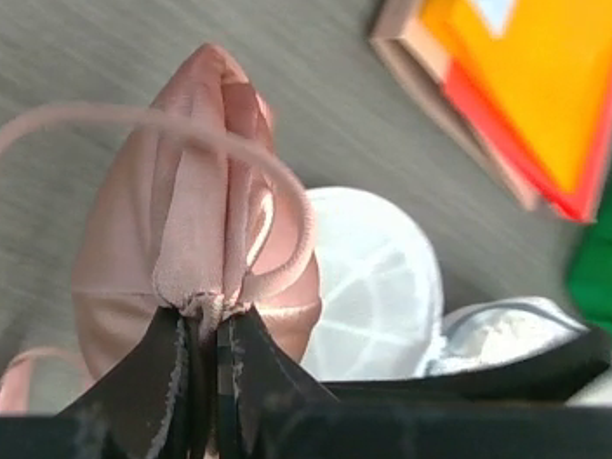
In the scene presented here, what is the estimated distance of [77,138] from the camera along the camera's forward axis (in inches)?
12.64

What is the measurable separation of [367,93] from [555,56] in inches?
6.94

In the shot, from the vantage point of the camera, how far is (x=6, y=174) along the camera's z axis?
299 millimetres

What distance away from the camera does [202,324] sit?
0.389ft

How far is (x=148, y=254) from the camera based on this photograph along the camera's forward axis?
0.142 meters

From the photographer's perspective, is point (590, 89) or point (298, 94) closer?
point (298, 94)

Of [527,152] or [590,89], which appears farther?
[590,89]

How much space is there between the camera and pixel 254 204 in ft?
0.485

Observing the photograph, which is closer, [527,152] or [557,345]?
[557,345]

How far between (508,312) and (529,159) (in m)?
0.146

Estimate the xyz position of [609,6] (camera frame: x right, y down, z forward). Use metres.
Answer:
(0.254, -0.189, 0.602)

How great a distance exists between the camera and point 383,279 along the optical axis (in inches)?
17.06

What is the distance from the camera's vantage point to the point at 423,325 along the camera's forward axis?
0.438 meters

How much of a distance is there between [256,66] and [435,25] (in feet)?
0.393

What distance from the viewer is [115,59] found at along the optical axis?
0.331 metres

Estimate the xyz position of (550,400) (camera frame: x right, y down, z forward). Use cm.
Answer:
(9.1, 6.5, 27.0)

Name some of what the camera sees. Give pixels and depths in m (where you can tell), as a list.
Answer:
- pink bra [190, 216]: 0.140 m
- white mesh laundry bag [372, 277]

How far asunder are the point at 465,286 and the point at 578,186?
0.145 metres
